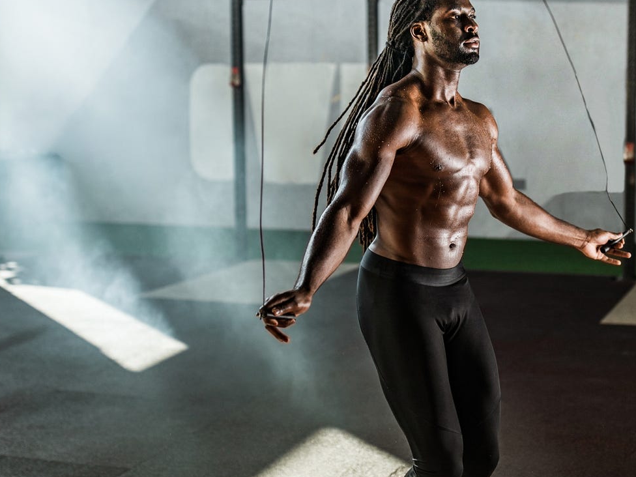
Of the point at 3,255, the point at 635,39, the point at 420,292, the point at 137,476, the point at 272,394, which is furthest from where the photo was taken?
the point at 3,255

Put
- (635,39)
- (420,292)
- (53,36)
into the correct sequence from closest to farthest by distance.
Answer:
(420,292)
(635,39)
(53,36)

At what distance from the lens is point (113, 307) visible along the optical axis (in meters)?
6.88

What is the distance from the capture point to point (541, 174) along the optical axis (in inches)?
360

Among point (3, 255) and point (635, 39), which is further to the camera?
point (3, 255)

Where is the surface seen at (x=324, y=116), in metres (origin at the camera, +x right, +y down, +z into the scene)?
(0.06, -1.07, 9.78)

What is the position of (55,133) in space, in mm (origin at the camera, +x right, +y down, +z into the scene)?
(-2482, -999, 10819)

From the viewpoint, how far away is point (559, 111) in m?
9.02

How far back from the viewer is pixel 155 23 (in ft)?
33.8

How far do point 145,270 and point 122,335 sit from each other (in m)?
2.11

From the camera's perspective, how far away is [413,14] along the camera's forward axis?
8.13 feet

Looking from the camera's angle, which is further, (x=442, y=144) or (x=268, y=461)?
(x=268, y=461)

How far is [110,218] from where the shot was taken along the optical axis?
35.1ft

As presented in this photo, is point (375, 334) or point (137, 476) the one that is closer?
point (375, 334)

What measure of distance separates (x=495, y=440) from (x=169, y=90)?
8.19 metres

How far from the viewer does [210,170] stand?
403 inches

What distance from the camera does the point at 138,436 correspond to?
4.36 metres

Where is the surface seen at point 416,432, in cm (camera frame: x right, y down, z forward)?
(22, 43, 244)

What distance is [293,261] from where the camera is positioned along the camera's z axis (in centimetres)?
839

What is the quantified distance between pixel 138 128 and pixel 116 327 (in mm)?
4417

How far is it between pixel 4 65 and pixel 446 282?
926 centimetres

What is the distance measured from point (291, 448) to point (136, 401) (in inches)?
39.6

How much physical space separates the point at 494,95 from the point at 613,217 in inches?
55.8
